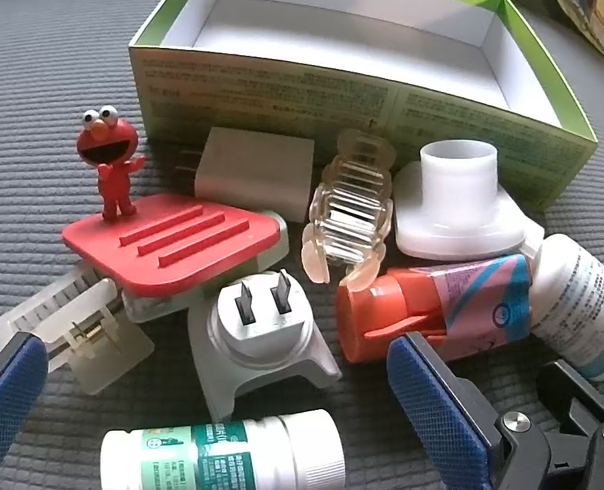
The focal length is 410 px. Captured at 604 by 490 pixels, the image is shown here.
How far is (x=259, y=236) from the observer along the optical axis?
0.154 m

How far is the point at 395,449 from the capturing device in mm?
161

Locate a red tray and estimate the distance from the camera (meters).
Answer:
(176,247), 0.142 meters

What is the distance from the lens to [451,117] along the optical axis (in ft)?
0.645

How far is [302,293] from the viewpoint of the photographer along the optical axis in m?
0.137

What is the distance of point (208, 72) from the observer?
0.185 meters

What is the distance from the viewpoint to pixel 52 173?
20.4 cm

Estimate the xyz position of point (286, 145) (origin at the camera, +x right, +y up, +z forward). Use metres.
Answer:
(-0.007, 0.053, 0.212)

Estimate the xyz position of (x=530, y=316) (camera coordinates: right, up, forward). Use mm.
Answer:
(101, -32, 155)

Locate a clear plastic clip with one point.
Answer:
[71,328]

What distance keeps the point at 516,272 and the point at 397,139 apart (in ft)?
0.326

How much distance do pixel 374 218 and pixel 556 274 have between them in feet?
0.317

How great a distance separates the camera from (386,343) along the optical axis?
0.148 metres

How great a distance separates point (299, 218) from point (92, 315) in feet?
0.359

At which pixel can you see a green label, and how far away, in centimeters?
[222,468], 11.4 centimeters

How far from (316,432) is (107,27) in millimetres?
343

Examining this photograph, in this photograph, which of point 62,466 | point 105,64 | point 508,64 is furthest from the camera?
point 508,64

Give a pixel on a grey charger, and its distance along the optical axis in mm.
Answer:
(254,169), 201 mm

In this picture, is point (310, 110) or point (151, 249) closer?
point (151, 249)

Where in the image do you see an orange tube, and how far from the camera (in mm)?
(433,307), 147 mm

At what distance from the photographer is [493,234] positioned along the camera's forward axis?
0.165 meters

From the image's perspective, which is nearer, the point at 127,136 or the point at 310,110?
the point at 127,136

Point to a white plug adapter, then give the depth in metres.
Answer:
(262,334), 0.127 metres
